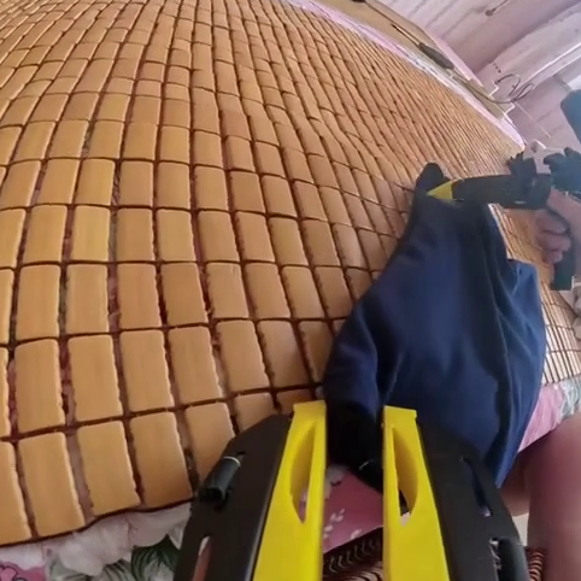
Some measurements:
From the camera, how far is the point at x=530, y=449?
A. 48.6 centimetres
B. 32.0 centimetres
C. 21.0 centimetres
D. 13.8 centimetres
B. 32.0 centimetres
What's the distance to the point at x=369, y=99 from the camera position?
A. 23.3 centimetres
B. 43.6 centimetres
B. 43.6 centimetres
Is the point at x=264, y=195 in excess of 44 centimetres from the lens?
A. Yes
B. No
B. No
